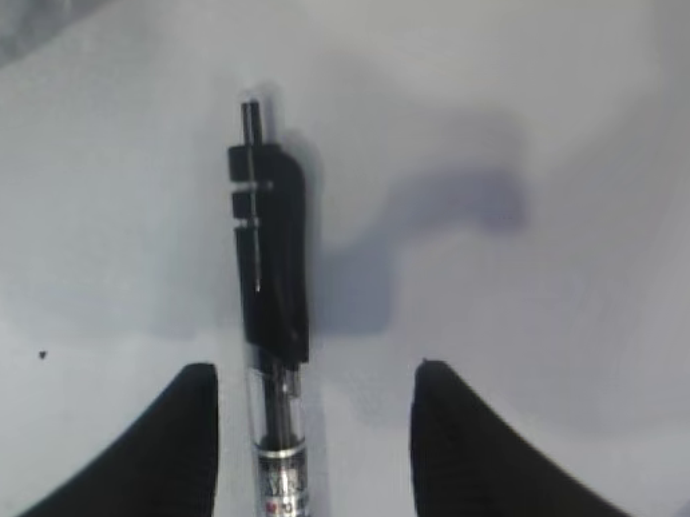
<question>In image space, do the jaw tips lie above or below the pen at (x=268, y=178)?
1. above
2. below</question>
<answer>2. below</answer>
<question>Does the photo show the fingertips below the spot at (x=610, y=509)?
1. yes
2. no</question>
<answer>2. no</answer>
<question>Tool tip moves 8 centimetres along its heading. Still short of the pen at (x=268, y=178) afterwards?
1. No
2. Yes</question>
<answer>1. No</answer>
